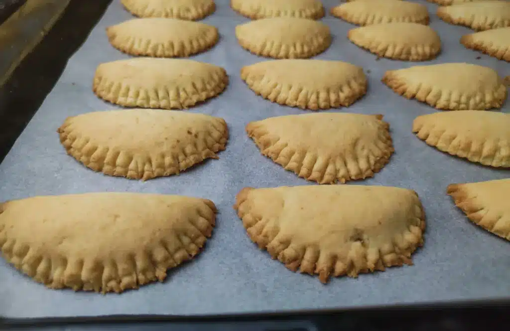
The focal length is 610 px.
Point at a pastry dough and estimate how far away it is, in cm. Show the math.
Pixel: (333, 226)
Endpoints: (238, 215), (422, 232)
Apparent span = sqrt((422 - 238)^2 + (232 - 215)^2) = 185 px
Physical span: about 11.0 cm
Depth = focal length * physical span / apparent span = 610 * 11.0 / 185 = 36.3 cm
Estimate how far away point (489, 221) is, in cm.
37.9
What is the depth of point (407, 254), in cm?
36.4
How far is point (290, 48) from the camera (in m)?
0.539
